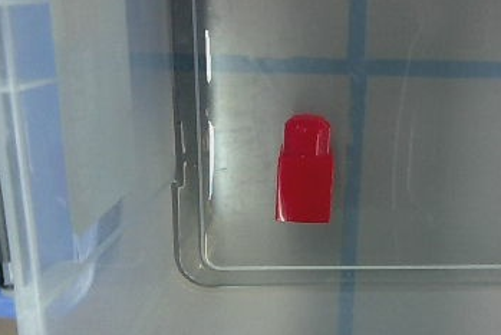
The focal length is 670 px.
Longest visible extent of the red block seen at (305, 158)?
6.0 cm.

